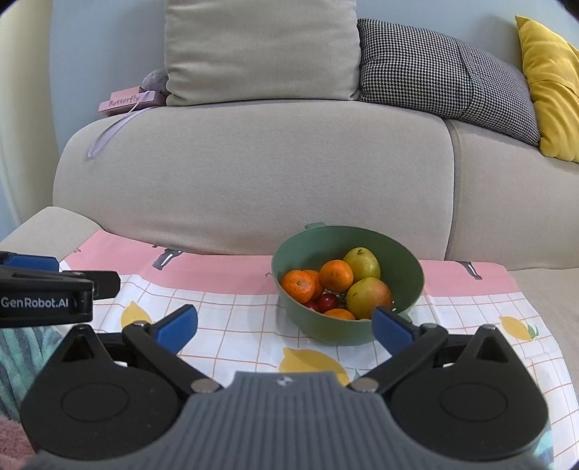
the spot at pixel column 301, row 17 depth value (centimeters): 39
the spot at pixel column 343, row 390 depth value (centimeters): 5
the spot at pixel column 165, row 121 depth value (centimeters): 47
the spot at pixel column 250, row 351 depth value (centimeters): 31
the spot at pixel column 115, row 94 depth value (centimeters): 52
the spot at pixel column 298, row 434 depth value (centimeters): 4
